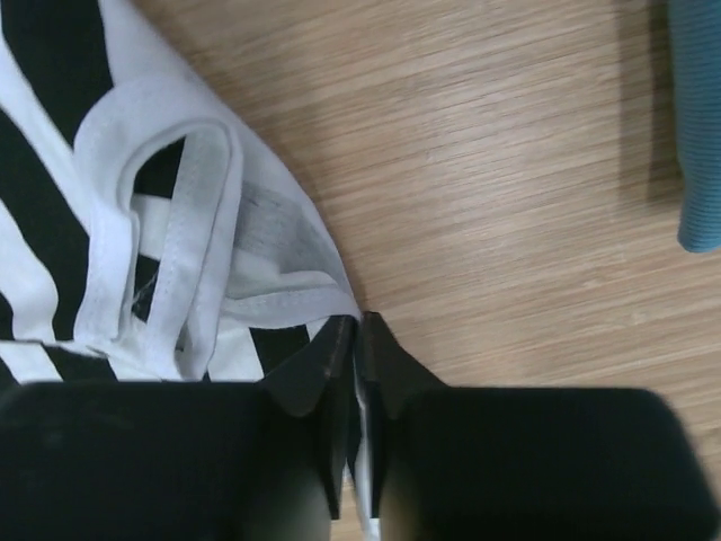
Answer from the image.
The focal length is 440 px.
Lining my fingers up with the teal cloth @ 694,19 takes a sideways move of 8.6 cm to the right.
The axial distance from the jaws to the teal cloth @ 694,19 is 3.7 cm.
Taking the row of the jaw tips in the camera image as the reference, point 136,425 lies below it.
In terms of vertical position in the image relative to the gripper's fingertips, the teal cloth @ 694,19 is further up.
